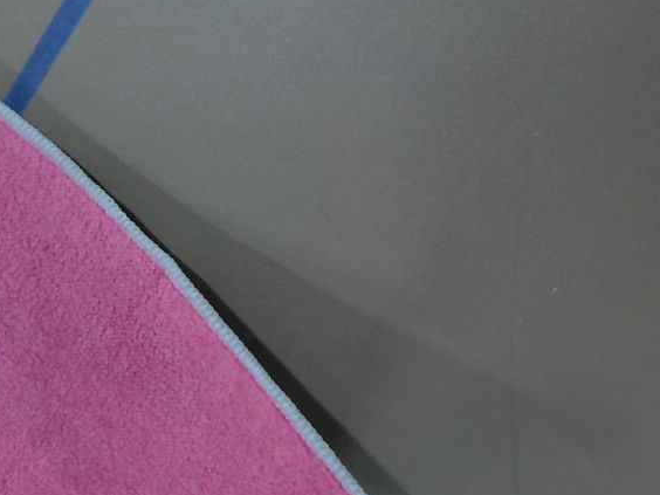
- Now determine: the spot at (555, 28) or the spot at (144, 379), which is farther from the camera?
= spot at (144, 379)
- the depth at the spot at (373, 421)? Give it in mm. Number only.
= 198
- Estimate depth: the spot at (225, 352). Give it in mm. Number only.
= 199
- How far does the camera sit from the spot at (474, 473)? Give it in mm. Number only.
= 191
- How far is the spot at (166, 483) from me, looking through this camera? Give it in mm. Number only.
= 204
